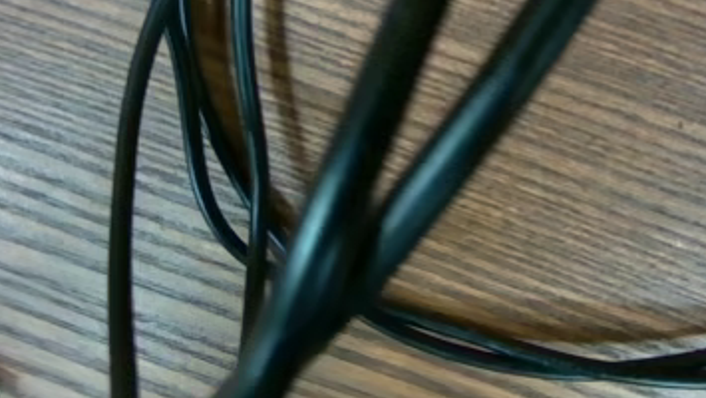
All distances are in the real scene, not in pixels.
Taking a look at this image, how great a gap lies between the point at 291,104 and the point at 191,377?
6.8 cm

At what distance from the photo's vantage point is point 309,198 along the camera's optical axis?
125mm

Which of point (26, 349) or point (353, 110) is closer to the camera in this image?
point (353, 110)

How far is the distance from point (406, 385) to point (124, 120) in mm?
78

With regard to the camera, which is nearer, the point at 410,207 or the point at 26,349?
the point at 410,207

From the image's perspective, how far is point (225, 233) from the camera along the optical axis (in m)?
0.13

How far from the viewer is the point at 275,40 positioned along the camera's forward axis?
0.386ft

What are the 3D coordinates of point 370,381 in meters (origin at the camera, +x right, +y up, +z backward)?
(0.004, -0.038, -0.136)

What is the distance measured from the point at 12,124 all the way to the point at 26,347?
54 millimetres

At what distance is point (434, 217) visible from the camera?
0.12 m

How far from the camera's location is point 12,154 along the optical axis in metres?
0.14

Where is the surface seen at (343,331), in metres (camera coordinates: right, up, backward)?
(-0.002, -0.027, -0.134)

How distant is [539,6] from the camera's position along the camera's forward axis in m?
0.10

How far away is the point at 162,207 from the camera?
0.439 ft

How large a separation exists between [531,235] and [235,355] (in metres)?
0.07

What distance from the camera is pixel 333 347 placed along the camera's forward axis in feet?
0.45

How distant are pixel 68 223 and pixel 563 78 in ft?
0.34

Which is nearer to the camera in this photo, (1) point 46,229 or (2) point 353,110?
(2) point 353,110

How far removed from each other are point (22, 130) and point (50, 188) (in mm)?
13

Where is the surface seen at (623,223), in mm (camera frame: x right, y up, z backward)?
(49, -4, -114)

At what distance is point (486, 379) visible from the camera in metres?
0.13
